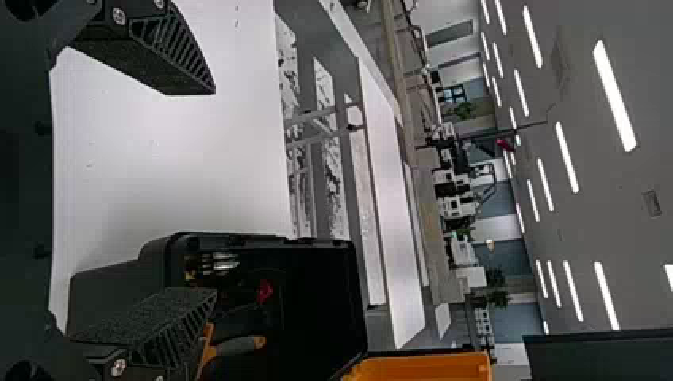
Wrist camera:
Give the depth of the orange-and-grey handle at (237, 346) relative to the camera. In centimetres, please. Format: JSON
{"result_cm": 45.7}
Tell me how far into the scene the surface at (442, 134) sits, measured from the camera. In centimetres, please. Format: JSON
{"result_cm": 723.9}
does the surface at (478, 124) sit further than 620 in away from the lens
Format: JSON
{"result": false}
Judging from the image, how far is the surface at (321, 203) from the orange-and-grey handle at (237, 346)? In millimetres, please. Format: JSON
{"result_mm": 2140}
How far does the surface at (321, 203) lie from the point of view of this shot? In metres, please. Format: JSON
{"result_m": 2.595}
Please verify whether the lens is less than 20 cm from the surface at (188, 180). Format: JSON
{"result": false}
